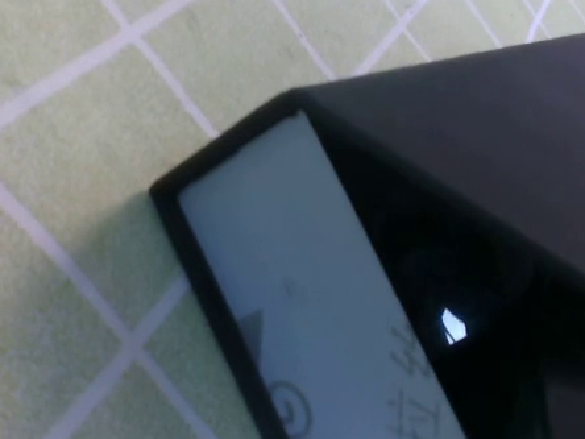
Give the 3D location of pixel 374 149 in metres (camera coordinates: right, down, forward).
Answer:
(0.011, -0.009, 0.107)

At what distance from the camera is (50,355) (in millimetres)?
110

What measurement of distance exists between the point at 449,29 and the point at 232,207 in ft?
0.472

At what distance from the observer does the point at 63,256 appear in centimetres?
11.7

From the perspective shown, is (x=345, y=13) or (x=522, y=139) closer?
(x=522, y=139)

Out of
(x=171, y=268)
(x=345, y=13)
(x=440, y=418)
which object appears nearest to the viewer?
(x=440, y=418)

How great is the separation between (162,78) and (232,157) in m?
0.035

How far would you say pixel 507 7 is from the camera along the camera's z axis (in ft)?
0.926

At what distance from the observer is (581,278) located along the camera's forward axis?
101mm

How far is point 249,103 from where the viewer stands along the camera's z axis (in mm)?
162

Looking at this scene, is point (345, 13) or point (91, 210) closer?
point (91, 210)

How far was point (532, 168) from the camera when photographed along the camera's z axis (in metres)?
0.122

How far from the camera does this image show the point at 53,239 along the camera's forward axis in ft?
0.384

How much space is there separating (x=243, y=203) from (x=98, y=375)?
0.033m

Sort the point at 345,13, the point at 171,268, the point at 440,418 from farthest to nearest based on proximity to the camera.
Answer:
the point at 345,13 > the point at 171,268 > the point at 440,418

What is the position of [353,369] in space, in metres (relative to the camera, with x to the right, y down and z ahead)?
(0.009, 0.022, 0.118)

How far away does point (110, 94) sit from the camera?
13.6cm

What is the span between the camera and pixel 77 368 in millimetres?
112

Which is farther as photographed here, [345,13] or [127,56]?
[345,13]

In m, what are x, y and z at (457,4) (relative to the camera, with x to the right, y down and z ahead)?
(0.052, -0.068, 0.255)

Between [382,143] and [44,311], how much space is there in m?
0.053

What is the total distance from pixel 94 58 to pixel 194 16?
0.102ft
